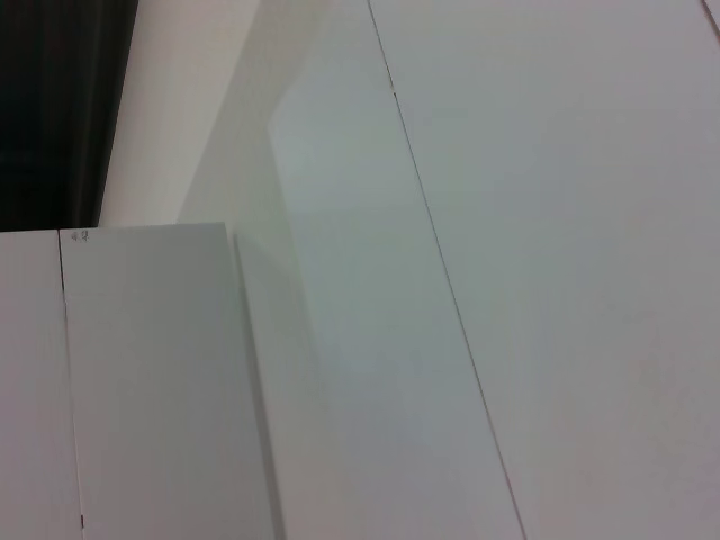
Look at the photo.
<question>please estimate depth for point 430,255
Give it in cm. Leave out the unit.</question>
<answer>81</answer>
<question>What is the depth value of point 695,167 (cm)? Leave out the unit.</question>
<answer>51</answer>
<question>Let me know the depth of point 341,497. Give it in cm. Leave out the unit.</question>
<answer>107</answer>
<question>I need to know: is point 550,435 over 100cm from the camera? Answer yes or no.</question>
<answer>No.</answer>
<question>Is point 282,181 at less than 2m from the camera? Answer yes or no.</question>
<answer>Yes.</answer>
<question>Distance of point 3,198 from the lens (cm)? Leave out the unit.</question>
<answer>450</answer>
